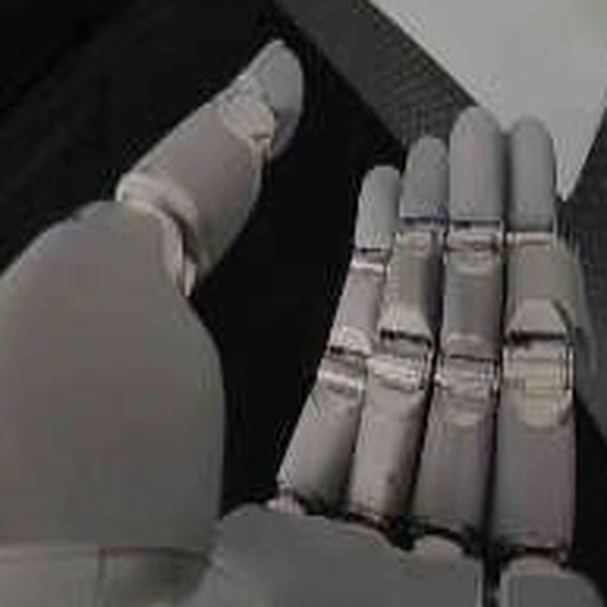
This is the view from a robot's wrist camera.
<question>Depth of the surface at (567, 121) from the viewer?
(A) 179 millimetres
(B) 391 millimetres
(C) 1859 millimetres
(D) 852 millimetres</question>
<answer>(A) 179 millimetres</answer>
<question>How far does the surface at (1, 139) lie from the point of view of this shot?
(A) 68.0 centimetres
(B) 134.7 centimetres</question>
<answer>(B) 134.7 centimetres</answer>
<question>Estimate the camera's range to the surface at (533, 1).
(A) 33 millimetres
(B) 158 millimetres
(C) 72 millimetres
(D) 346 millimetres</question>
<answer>(B) 158 millimetres</answer>
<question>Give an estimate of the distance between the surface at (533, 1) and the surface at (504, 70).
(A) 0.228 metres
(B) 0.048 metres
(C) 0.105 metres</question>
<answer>(B) 0.048 metres</answer>
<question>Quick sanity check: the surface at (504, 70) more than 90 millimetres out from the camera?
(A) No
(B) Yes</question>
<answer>(B) Yes</answer>
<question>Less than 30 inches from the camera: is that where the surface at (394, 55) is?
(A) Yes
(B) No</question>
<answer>(A) Yes</answer>
